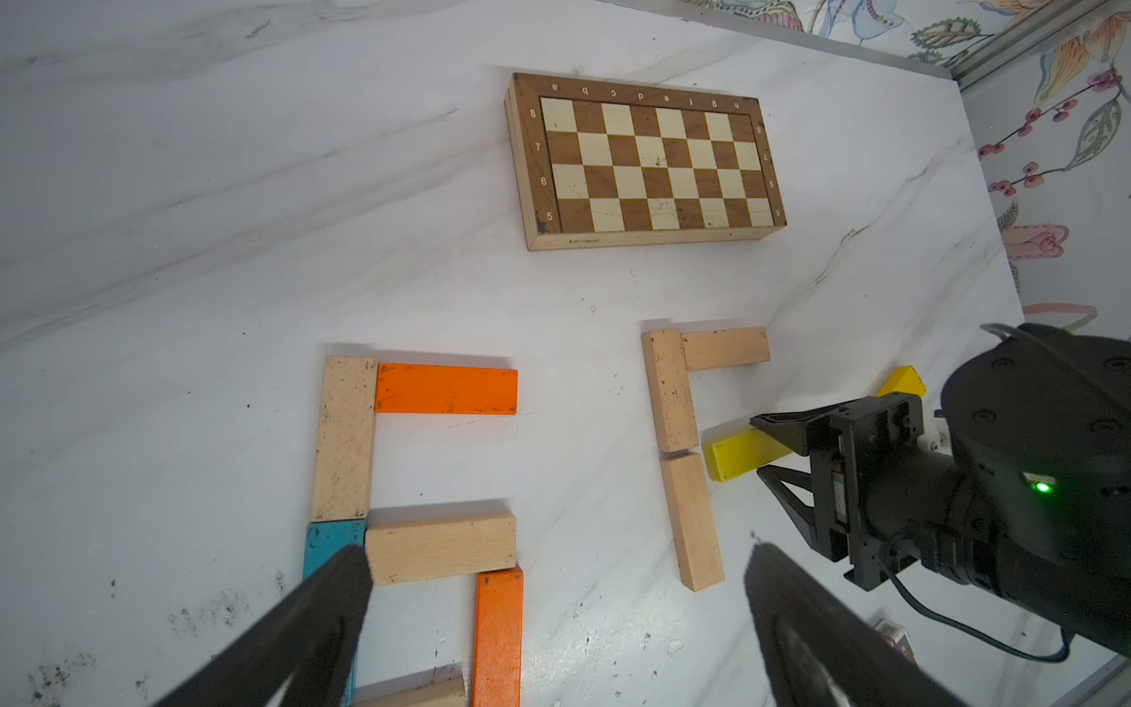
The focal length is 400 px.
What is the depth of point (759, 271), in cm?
38.1
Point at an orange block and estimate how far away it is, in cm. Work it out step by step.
Pixel: (414, 389)
Edge pixels: (377, 388), (517, 390)
Size in the image = sqrt((517 - 377)^2 + (390 - 388)^2) = 140 px
Real size ≈ 8.8 cm
Depth = focal length * real size / size in the image = 400 * 8.8 / 140 = 25.1 cm
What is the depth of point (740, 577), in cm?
32.0
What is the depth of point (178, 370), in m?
0.23
